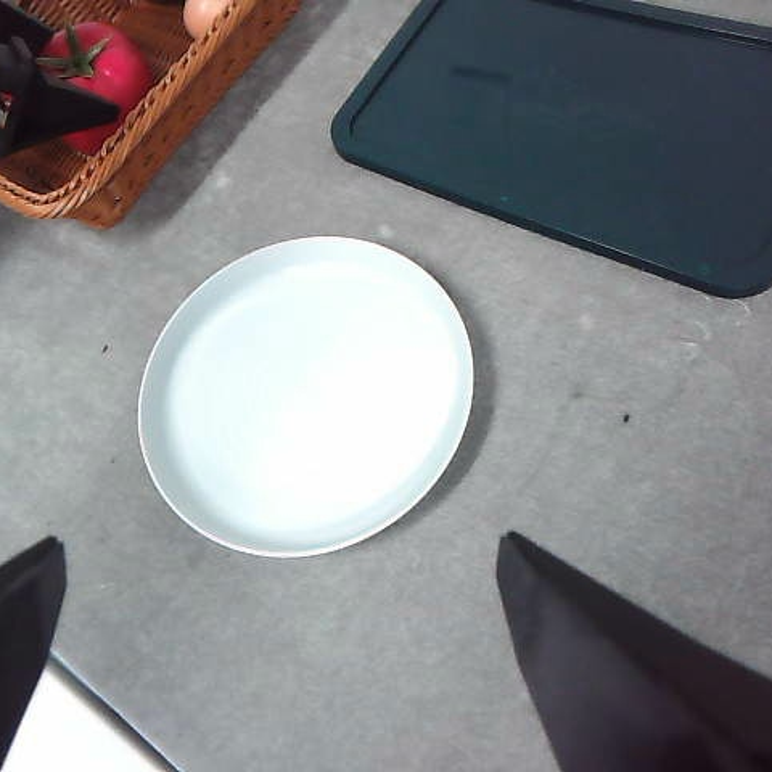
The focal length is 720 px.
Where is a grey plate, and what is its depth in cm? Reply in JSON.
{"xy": [306, 394], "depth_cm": 40.0}
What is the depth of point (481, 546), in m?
0.344
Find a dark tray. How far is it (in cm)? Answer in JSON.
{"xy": [558, 137], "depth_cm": 41.7}
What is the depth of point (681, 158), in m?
0.389
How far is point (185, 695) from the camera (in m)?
0.357
